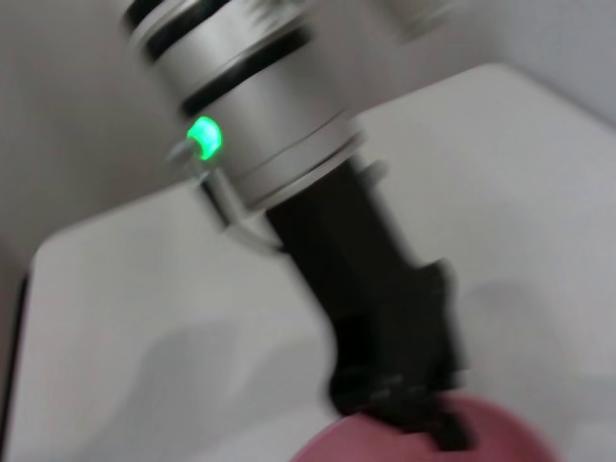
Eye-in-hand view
**what is distance of point (x=585, y=191) to the camera**
Point (x=585, y=191) sits about 0.530 m away.

**Is point (x=597, y=388) in front of point (x=531, y=244), as seen from the camera? Return a boolean.**
true

**Depth estimate for point (x=537, y=194), please.**
Approximately 0.544 m.

**Tell me the distance between the camera and point (x=537, y=347).**
That's 0.425 m.

**Point (x=585, y=191) to point (x=560, y=289), how far?**
About 0.121 m, straight-line.

**Can you tell how far point (x=560, y=289) is from the camera?**
I'd say 0.459 m.

**What distance is point (x=556, y=254) from the camera at?**
The depth is 0.485 m.

